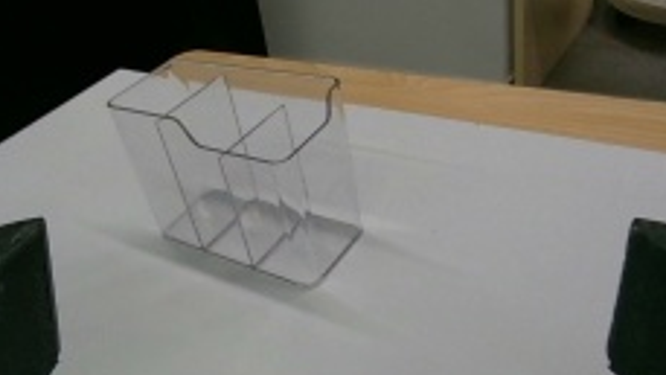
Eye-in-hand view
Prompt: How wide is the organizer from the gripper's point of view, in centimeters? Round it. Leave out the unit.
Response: 13

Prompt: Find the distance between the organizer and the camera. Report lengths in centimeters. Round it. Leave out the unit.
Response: 38

